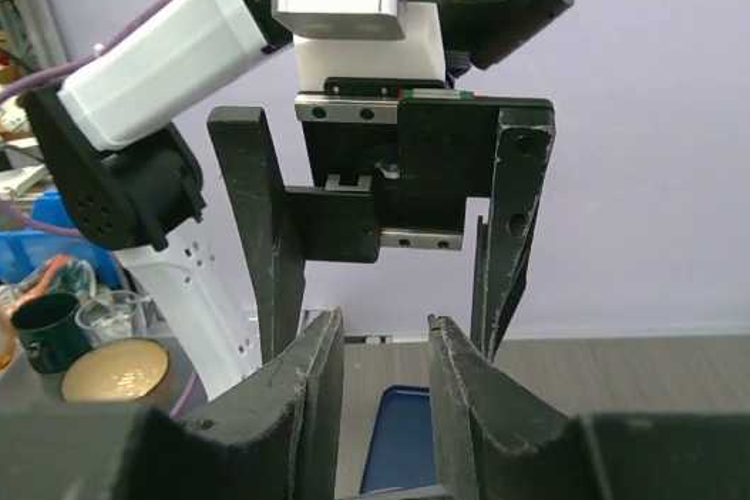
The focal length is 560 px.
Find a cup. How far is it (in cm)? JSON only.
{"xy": [50, 336], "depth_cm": 74.0}
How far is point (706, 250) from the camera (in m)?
0.81
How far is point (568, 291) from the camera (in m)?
0.85
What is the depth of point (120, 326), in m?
0.82
